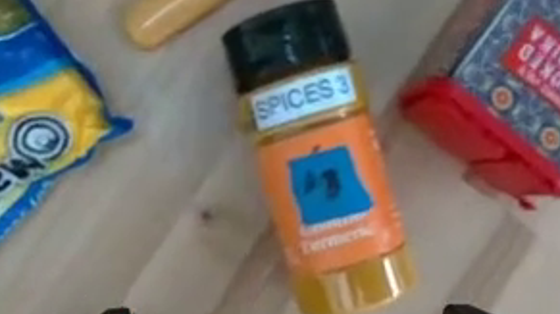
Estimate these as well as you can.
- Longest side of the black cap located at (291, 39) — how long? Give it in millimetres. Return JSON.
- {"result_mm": 40}
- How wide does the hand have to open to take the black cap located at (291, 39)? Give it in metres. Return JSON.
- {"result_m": 0.024}
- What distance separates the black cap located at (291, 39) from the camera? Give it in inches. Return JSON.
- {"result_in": 8.5}
